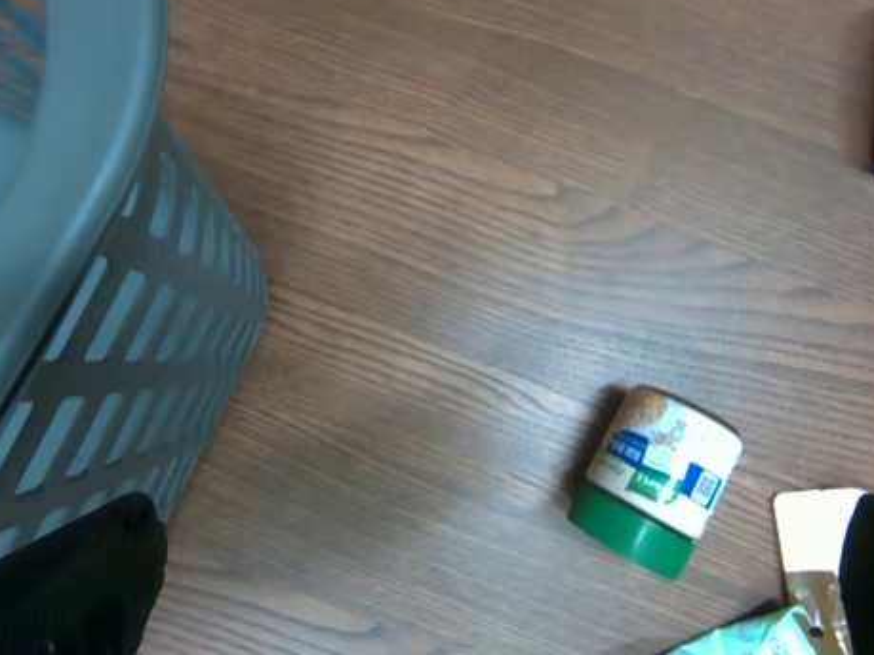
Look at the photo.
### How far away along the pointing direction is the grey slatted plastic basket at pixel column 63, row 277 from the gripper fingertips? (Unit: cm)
2.2 cm.

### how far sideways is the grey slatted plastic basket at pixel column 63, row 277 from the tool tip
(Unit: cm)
Left 6.6 cm.

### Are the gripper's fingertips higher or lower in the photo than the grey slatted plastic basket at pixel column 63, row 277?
Lower.

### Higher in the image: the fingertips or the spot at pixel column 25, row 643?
The fingertips.

